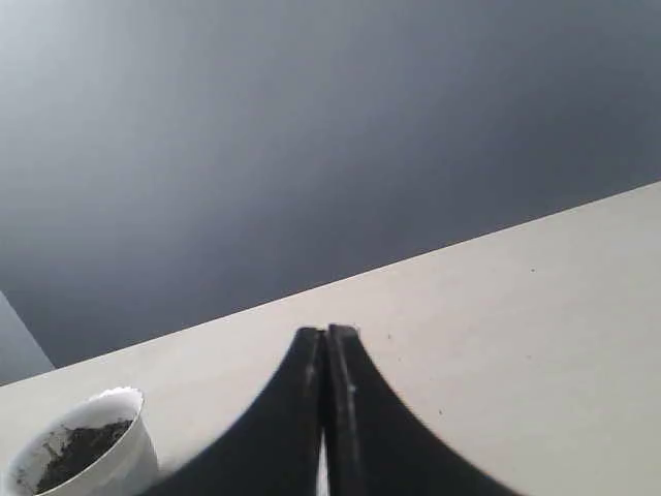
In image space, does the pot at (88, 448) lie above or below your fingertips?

below

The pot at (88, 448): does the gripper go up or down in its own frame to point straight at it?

down

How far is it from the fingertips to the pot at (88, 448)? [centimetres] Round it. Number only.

44

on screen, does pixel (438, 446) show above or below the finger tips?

below

